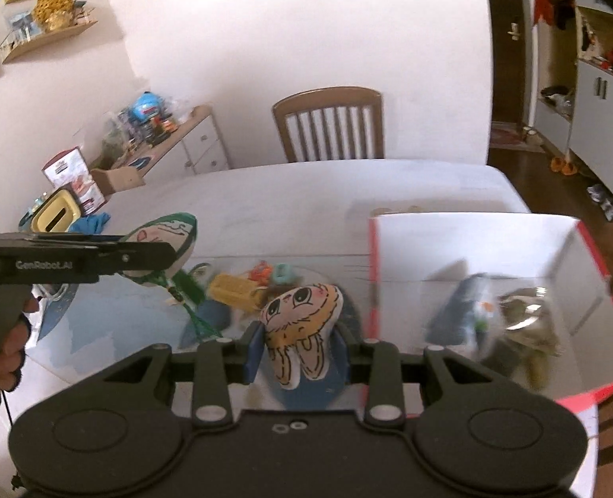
1. If I'm looking through this camera, how far away is the point at <249, 314>? Reply in plain English.
The depth is 38.9 centimeters.
2. If I'm looking through this camera, how far away is the point at <223, 206>? Reply in plain English.
The depth is 60.5 centimeters.
3. If I'm looking through this camera, how far away is the point at <511, 302>? Reply in plain English.
The depth is 27.1 centimeters.
4. If I'm looking through this camera, how far away is the point at <514, 281>? Reply in plain English.
The depth is 33.4 centimeters.
5. If I'm looking through this camera, how far away is the point at <236, 179>? Reply in plain English.
The depth is 68.4 centimeters.
6. If I'm looking through this camera, how far away is the point at <286, 254>? Reply in plain English.
The depth is 46.3 centimeters.
7. What's the range from the camera to the point at <282, 218>? Reply in plain English.
Looks like 53.1 centimeters.
